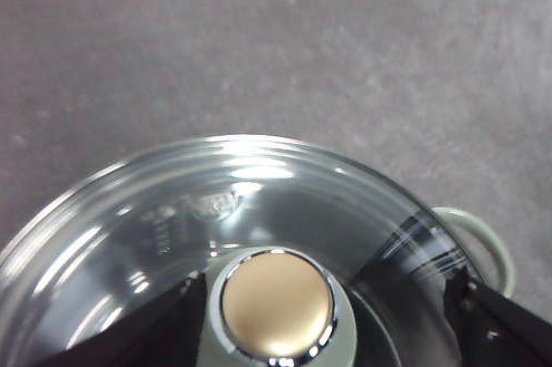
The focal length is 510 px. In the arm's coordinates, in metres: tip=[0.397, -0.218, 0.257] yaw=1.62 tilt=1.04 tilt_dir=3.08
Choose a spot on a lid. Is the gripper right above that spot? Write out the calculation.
Lid: pixel (209, 206)
Going straight down, the gripper lands at: (300, 358)
Offset right in the picture: about -0.044 m
Offset up in the picture: about 0.102 m
Picture right, in the arm's axes = (cos(yaw), sin(yaw)) = (cos(1.62), sin(1.62)) = (-0.049, 0.999)
Picture up, in the arm's axes = (-sin(yaw), cos(yaw)) = (-0.999, -0.049)
Move = offset right * picture right + offset up * picture up = -0.044 * (-0.049, 0.999) + 0.102 * (-0.999, -0.049) = (-0.100, -0.049) m
New position = tip + move = (0.397, -0.218) + (-0.100, -0.049) = (0.297, -0.267) m
Distance to move = sqrt((-0.100)^2 + (-0.049)^2) = 0.111 m
Lined up (within 0.02 m)? 0.111 >= 0.02, so no
